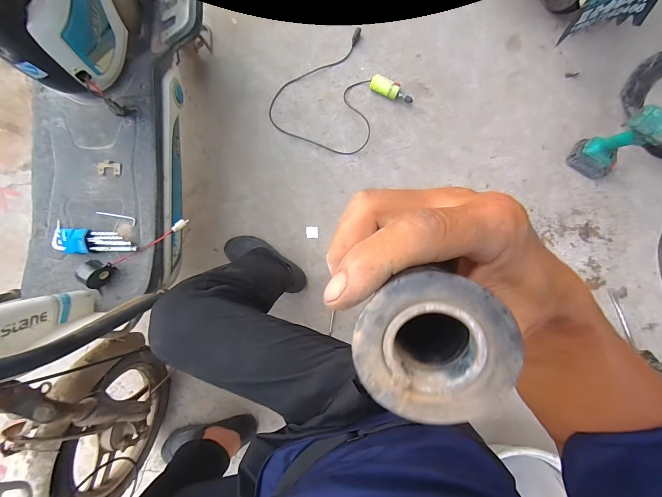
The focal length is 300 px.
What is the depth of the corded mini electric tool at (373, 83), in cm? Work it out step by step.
Opposite edges: (268, 112), (360, 39)
Actual span across the line of sight ≈ 37.0 cm
Apparent span = √((360 − 268)² + (112 − 39)²) = 117 px
Distance = focal length × actual span ÷ apparent span = 300 × 37.0 ÷ 117 = 94.9 cm
